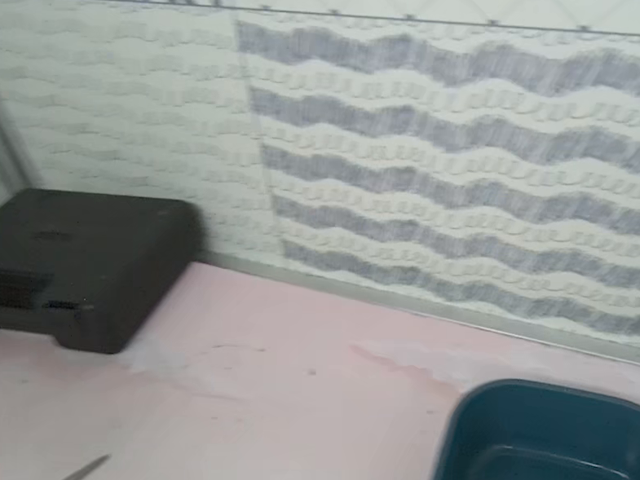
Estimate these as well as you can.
**Question:** Please tell me the depth of the point at column 476, row 178 as seen from the camera. Use a full sentence.
**Answer:** Along the camera's viewing axis, the point at column 476, row 178 is 503mm out.

**Question:** Please tell me the depth of the point at column 487, row 242 as seen from the camera. Use a full sentence.
**Answer:** Along the camera's viewing axis, the point at column 487, row 242 is 530mm out.

**Question:** Please tell me the depth of the point at column 379, row 138 as seen from the camera. Use a full sentence.
**Answer:** Along the camera's viewing axis, the point at column 379, row 138 is 534mm out.

**Question:** Please tell me the depth of the point at column 561, row 408 as seen from the camera. Use a full sentence.
**Answer:** Along the camera's viewing axis, the point at column 561, row 408 is 397mm out.

**Question:** Please tell me the depth of the point at column 76, row 389 as seen from the camera. Use a full sentence.
**Answer:** Along the camera's viewing axis, the point at column 76, row 389 is 563mm out.

**Question:** Please tell me the depth of the point at column 482, row 35 as seen from the camera. Use a full sentence.
**Answer:** Along the camera's viewing axis, the point at column 482, row 35 is 440mm out.

**Question:** Length of the straight line joining the point at column 561, row 408 and the point at column 76, row 389? Use a full sentence.
**Answer:** The segment joining the point at column 561, row 408 and the point at column 76, row 389 has a length of 450mm.

**Question:** Depth estimate for the point at column 133, row 232, please. Use a full sentence.
**Answer:** The depth of the point at column 133, row 232 is 654mm.

